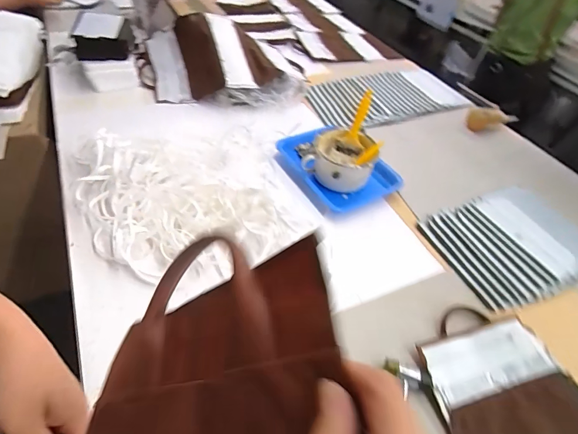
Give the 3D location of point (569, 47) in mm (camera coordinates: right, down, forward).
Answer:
(1312, -794, 1585)

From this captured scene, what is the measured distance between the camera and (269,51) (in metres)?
1.296

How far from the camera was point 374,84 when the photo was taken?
1.212m

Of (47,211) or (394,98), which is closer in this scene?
(47,211)

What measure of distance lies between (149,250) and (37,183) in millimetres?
627

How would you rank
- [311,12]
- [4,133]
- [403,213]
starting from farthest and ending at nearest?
[311,12] → [4,133] → [403,213]

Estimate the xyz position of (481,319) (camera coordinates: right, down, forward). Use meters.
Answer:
(0.350, 0.187, 0.616)

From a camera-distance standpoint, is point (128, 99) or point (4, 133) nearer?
point (4, 133)

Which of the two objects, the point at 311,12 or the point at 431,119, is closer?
the point at 431,119

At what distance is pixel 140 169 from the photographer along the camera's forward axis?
72.2 centimetres

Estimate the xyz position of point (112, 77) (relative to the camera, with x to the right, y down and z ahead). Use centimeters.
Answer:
(-53.0, -41.9, 101.5)

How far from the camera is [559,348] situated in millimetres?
586

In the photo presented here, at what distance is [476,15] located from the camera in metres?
2.022

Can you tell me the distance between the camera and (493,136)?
3.298 ft

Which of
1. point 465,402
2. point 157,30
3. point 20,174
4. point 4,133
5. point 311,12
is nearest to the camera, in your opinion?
point 465,402

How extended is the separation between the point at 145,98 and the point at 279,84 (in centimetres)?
41.8

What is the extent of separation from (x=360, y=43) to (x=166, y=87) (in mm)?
945

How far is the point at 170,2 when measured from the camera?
105.5cm

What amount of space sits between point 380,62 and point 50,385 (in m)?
1.390

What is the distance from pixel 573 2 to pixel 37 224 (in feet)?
7.282

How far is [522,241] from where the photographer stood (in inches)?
29.52

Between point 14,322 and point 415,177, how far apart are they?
818 millimetres

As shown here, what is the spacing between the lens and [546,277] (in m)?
0.688
